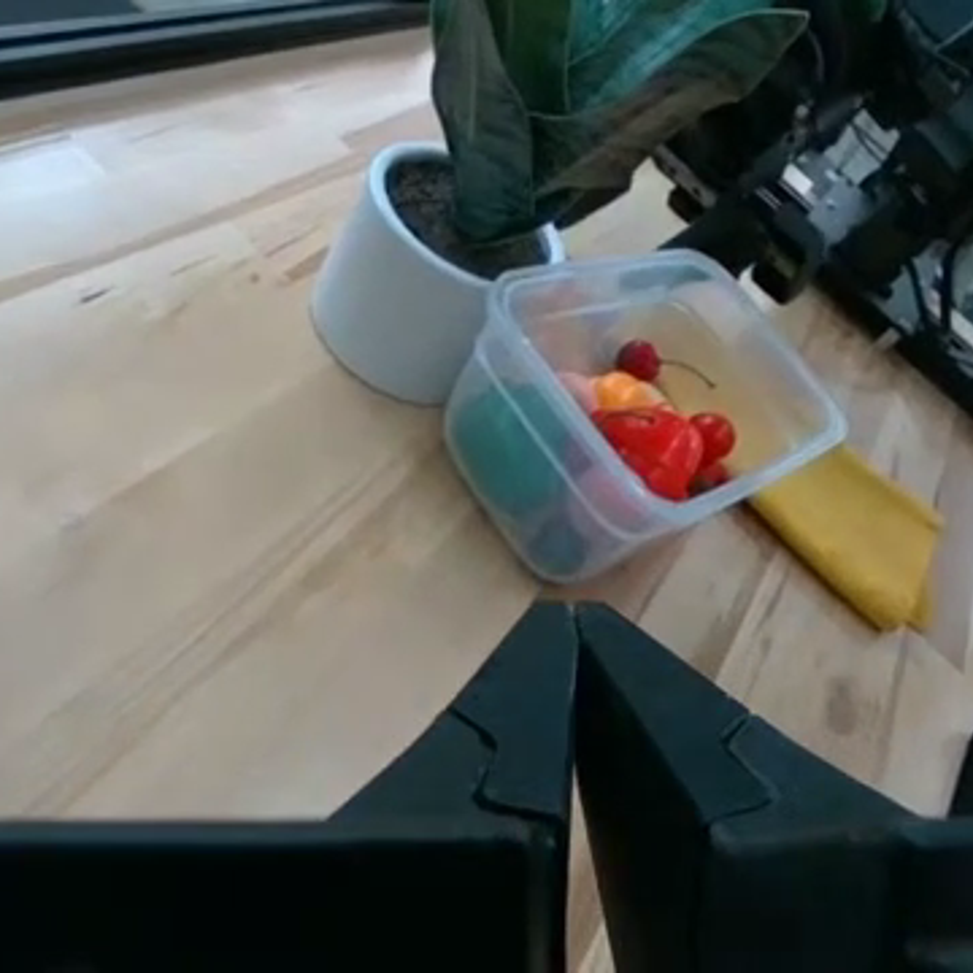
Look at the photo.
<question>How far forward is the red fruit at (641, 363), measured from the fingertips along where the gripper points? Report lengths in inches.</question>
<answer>14.3 in ahead.</answer>
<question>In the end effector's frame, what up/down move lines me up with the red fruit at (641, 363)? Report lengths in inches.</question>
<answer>It's 1.5 in down.</answer>
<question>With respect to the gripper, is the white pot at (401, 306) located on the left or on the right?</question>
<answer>From what I can see, left.</answer>
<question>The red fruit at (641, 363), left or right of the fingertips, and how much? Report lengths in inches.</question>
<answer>Maybe 2.4 in right.</answer>
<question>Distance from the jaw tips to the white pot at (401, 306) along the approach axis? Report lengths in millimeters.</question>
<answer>Still 271 mm.</answer>
